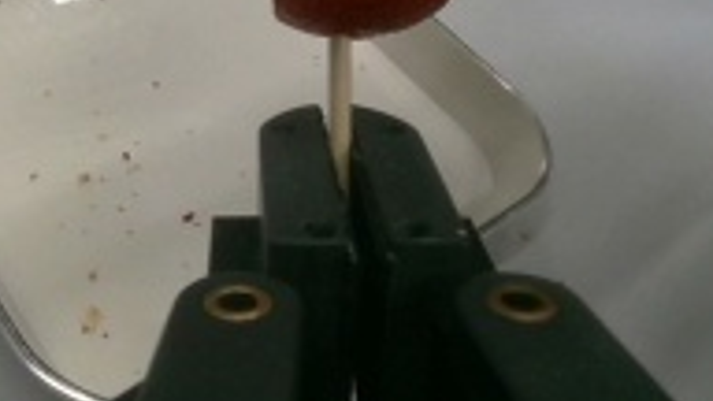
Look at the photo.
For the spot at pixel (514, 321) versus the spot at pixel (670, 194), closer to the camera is the spot at pixel (514, 321).
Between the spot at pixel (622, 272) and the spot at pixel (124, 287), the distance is 13.3cm.
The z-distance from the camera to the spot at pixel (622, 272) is 22.8cm.
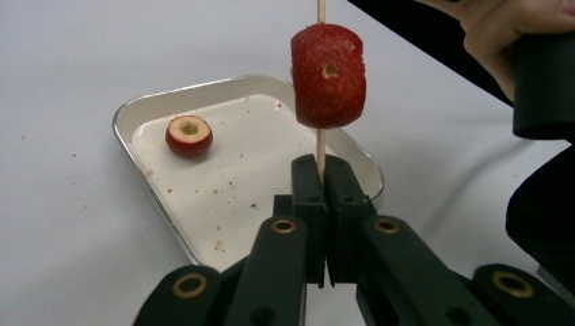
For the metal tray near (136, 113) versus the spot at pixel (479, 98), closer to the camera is the metal tray near (136, 113).
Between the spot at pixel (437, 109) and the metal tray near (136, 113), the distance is 32.5cm.
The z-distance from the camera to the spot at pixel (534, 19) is 10.2cm.
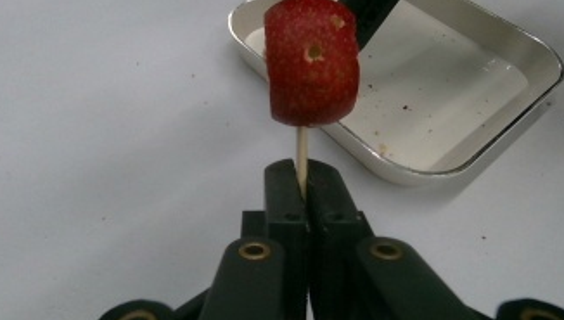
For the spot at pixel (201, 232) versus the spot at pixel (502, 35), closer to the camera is the spot at pixel (201, 232).
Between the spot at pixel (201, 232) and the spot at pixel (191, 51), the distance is 11.7cm.
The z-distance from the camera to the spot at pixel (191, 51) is 21.7cm.
